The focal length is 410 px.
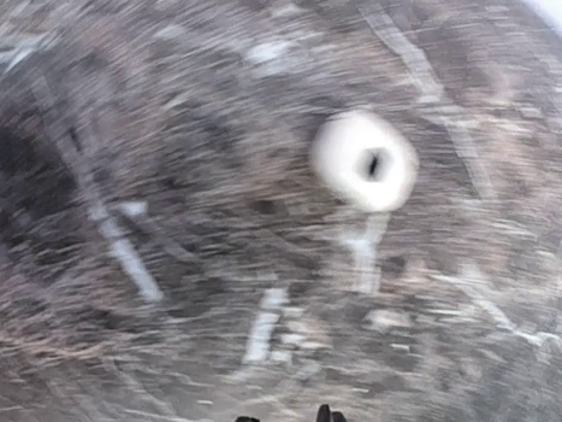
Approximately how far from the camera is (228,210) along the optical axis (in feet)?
0.64

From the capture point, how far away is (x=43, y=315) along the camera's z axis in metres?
0.15

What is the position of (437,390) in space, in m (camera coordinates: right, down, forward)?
(0.100, 0.114, 0.234)

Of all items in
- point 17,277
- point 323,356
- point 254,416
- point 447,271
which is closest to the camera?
point 17,277

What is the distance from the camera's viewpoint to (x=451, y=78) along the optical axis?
0.29 metres

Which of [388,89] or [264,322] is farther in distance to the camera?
[388,89]

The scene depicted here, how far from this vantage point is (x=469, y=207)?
270 mm

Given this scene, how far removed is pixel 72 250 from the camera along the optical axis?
0.16m

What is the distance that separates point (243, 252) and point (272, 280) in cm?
2.0

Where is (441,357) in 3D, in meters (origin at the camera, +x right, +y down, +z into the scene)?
(0.102, 0.093, 0.238)

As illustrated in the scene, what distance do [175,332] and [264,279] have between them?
50 millimetres

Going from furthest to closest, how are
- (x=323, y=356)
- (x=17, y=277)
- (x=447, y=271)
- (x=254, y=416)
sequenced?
(x=447, y=271) → (x=323, y=356) → (x=254, y=416) → (x=17, y=277)

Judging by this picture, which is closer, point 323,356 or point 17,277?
point 17,277

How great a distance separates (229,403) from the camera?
0.18m

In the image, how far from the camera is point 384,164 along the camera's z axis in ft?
0.69

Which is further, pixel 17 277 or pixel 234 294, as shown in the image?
pixel 234 294

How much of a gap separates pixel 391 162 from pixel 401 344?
0.345 feet

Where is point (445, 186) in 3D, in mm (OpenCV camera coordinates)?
(110, -17, 262)

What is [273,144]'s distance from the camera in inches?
8.36

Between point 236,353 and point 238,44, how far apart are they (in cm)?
16.1

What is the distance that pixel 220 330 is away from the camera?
0.608 feet

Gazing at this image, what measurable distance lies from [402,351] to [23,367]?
200 millimetres

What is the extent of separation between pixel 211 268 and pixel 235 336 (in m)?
0.03
